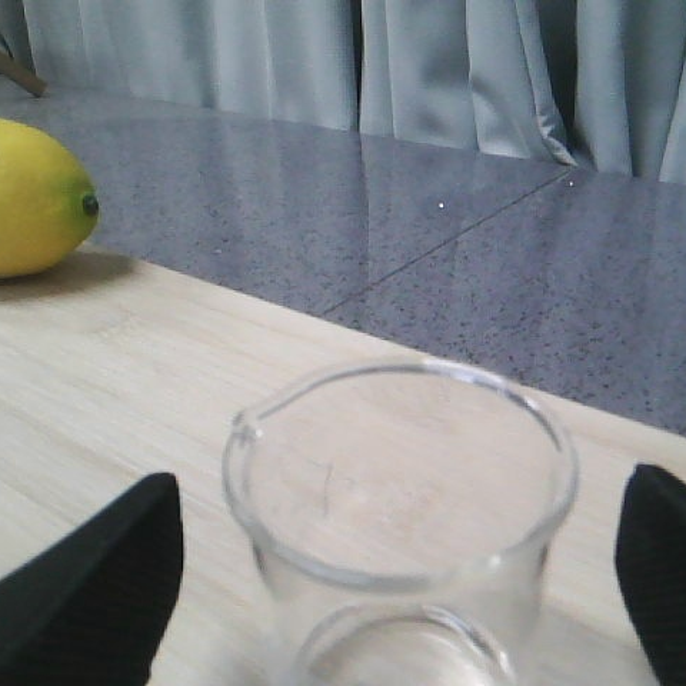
### How much should the hand move up or down, in its own frame, to line up with the yellow lemon at (22,196), in cm? Answer in a sentence.
You need 2.5 centimeters up.

### Is the yellow lemon at (22,196) to the gripper's left or to its right? Answer in a sentence.
That's left.

### 7 centimeters forward along the gripper axis — would that still leave it short of the yellow lemon at (22,196)?
Yes

